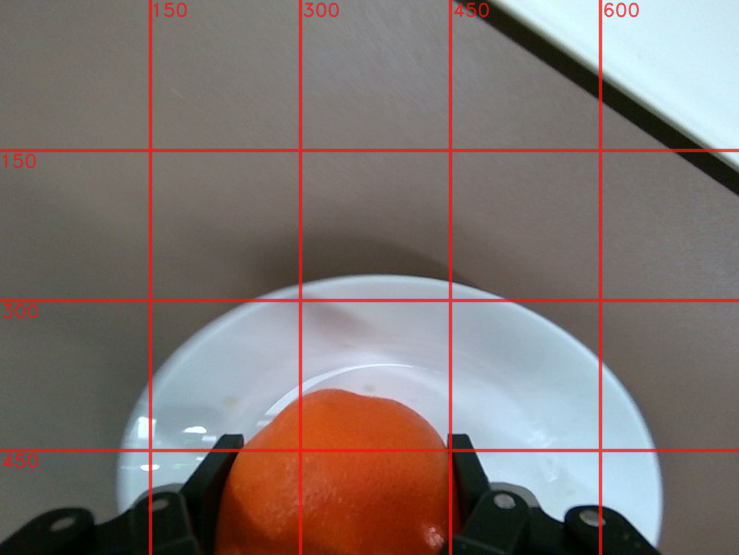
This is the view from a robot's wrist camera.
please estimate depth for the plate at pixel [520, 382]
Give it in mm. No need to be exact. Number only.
194
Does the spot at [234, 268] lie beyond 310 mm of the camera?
no
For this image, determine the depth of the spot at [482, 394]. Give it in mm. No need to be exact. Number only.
200
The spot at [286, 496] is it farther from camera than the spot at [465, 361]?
no
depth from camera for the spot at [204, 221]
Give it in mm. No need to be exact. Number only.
189
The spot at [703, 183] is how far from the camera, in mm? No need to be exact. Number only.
175
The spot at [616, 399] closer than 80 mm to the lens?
no
